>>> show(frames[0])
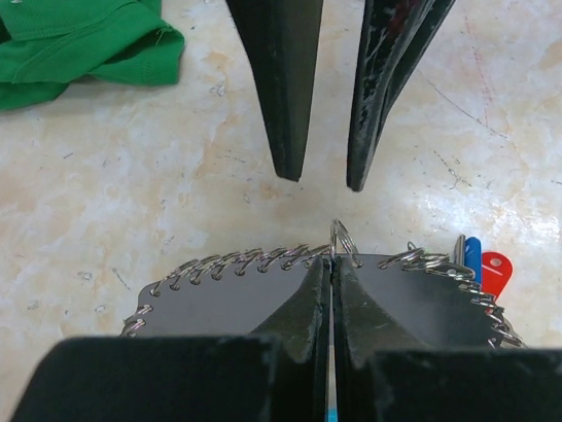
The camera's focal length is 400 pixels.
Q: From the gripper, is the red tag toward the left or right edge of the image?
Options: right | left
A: right
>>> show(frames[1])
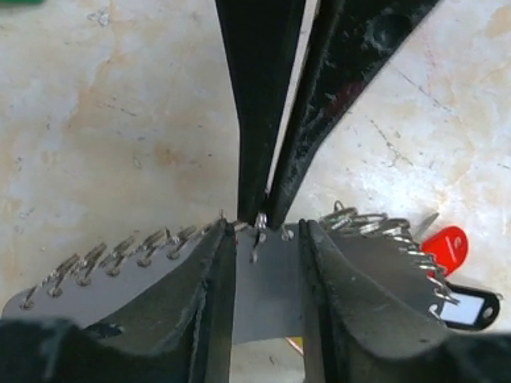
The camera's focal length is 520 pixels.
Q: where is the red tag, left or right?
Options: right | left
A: right
